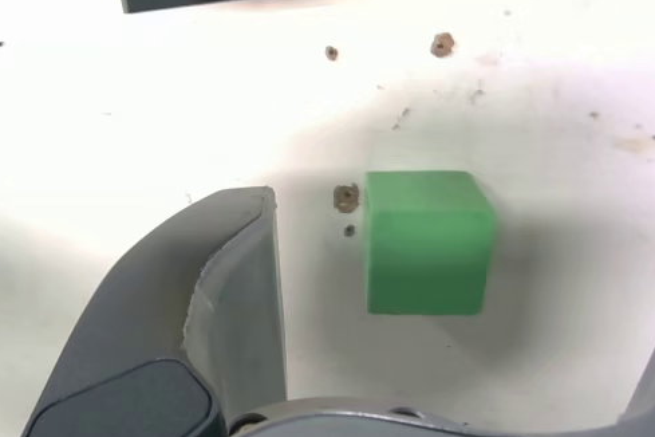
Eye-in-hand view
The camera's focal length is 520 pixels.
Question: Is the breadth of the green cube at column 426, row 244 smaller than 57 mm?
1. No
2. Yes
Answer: 2

